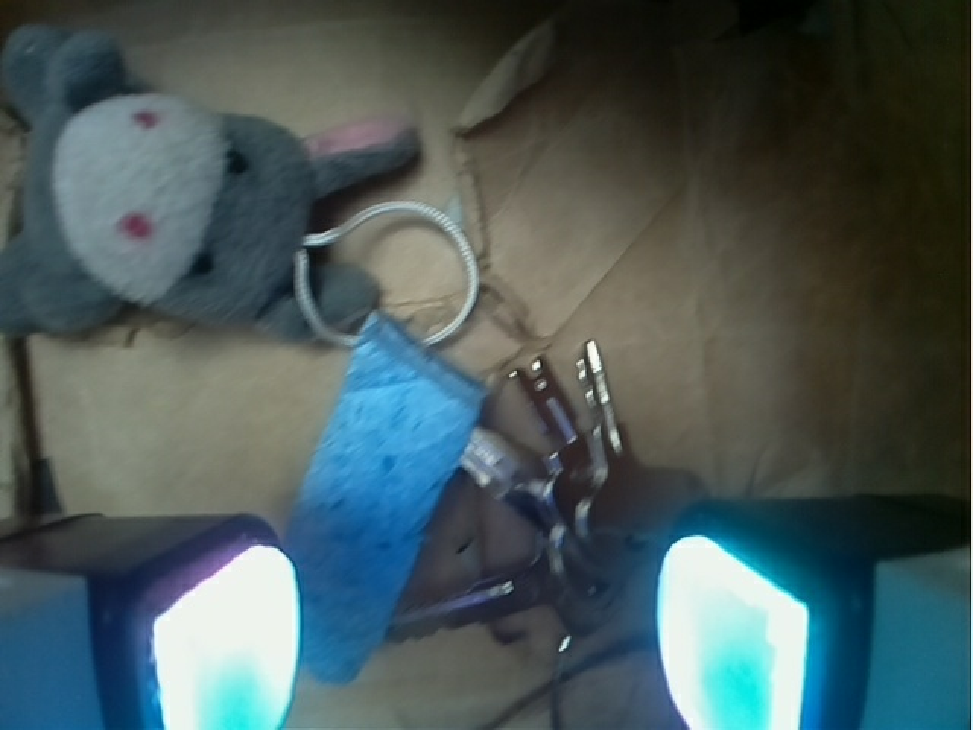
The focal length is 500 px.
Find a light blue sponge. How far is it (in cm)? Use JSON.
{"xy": [382, 495], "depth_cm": 9.5}
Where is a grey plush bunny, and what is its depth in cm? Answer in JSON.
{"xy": [145, 198], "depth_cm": 7.1}
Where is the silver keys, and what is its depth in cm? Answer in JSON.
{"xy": [560, 450], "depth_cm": 11.8}
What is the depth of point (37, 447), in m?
0.11
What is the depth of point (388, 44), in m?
0.11
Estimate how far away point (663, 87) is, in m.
0.11
